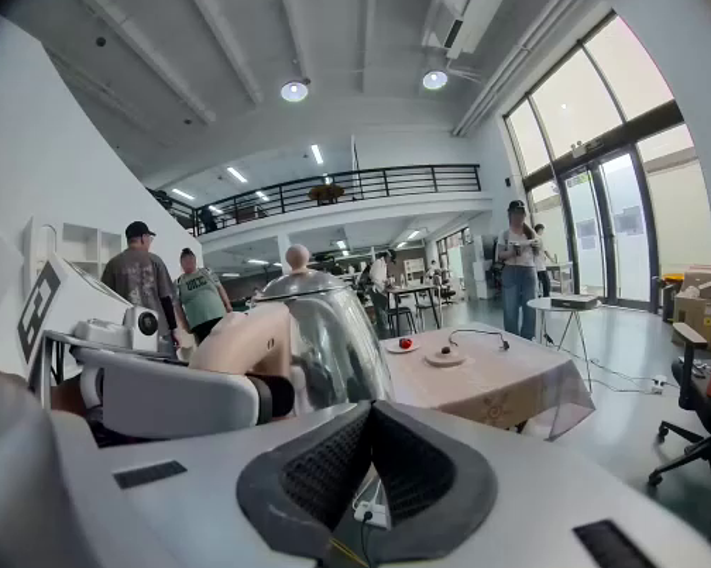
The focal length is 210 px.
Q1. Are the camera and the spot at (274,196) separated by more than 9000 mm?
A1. no

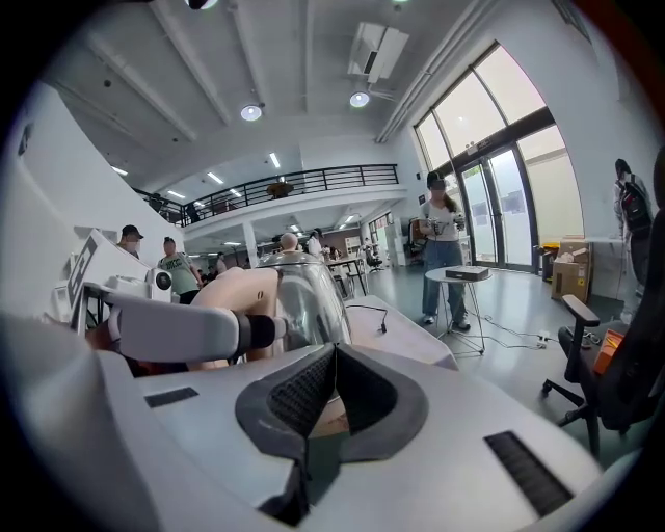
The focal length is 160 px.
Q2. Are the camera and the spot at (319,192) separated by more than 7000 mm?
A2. no

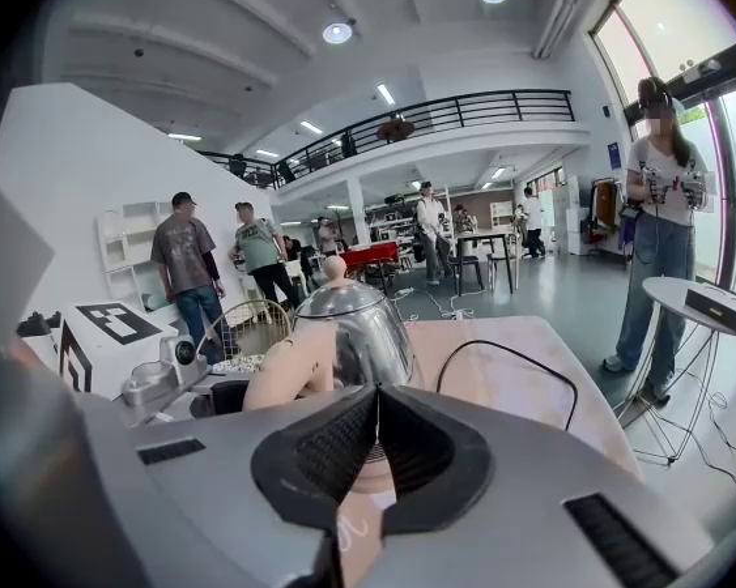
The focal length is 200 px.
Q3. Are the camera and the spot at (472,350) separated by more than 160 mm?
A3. yes

